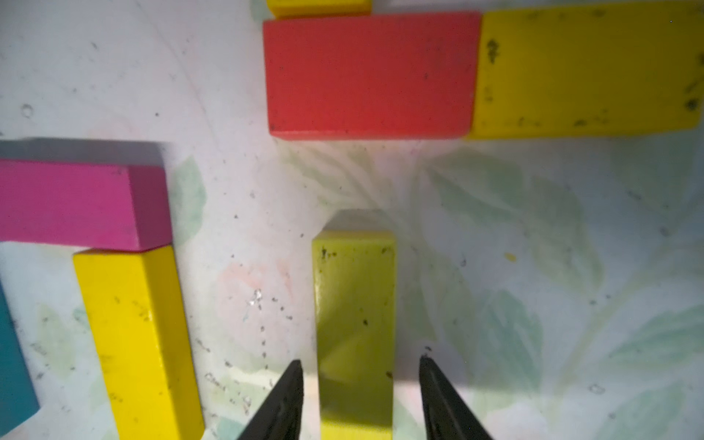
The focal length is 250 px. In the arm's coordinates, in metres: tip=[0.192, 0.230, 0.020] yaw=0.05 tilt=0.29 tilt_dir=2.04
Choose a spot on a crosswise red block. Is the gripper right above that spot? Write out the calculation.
Crosswise red block: at (377, 77)
Going straight down, the gripper lands at: (354, 366)
Offset right in the image ≈ 0.007 m
Offset up in the image ≈ 0.093 m
Image right, in the arm's axes = (cos(yaw), sin(yaw)) = (cos(0.05), sin(0.05)) = (0.999, 0.050)
Image up, in the arm's axes = (-sin(yaw), cos(yaw)) = (-0.050, 0.999)
Move = offset right × image right + offset up × image up = 0.007 × (0.999, 0.050) + 0.093 × (-0.050, 0.999) = (0.002, 0.093) m
New position = tip + move = (0.192, 0.230) + (0.002, 0.093) = (0.194, 0.323) m
Length of the move = √(0.002² + 0.093²) = 0.093 m
Lined up (within 0.02 m)? 0.093 ≥ 0.02, so no
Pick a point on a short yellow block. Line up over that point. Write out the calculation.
Short yellow block: at (595, 69)
Going straight down, the gripper lands at: (354, 366)
Offset right in the image ≈ 0.065 m
Offset up in the image ≈ 0.094 m
Image right, in the arm's axes = (cos(yaw), sin(yaw)) = (cos(0.05), sin(0.05)) = (0.999, 0.050)
Image up, in the arm's axes = (-sin(yaw), cos(yaw)) = (-0.050, 0.999)
Move = offset right × image right + offset up × image up = 0.065 × (0.999, 0.050) + 0.094 × (-0.050, 0.999) = (0.060, 0.097) m
New position = tip + move = (0.192, 0.230) + (0.060, 0.097) = (0.252, 0.327) m
Length of the move = √(0.060² + 0.097²) = 0.114 m
Already lined up (within 0.02 m)? 0.114 ≥ 0.02, so no
